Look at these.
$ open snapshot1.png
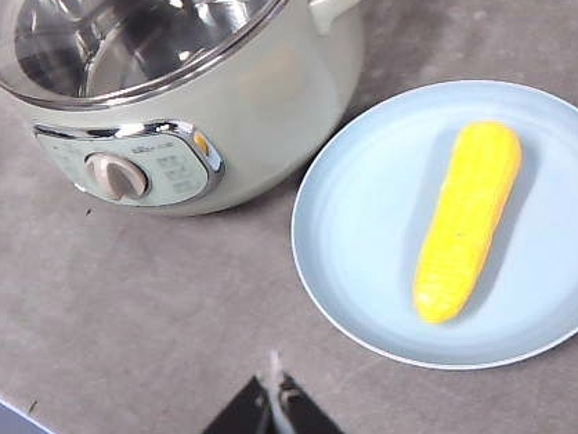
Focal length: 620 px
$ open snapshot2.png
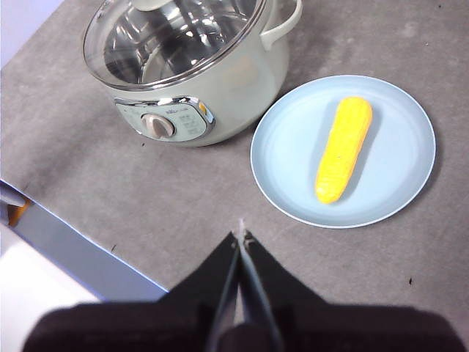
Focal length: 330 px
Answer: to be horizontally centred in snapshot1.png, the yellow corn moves left.
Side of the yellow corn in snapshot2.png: right.
